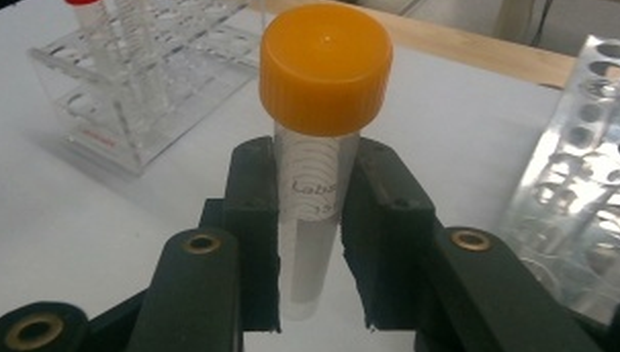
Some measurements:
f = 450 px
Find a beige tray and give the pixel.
This image doesn't seem to have a beige tray in it.
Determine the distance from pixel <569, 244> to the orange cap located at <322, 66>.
Best guess: 14.8 centimetres.
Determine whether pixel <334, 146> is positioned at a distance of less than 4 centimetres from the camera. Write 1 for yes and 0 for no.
0
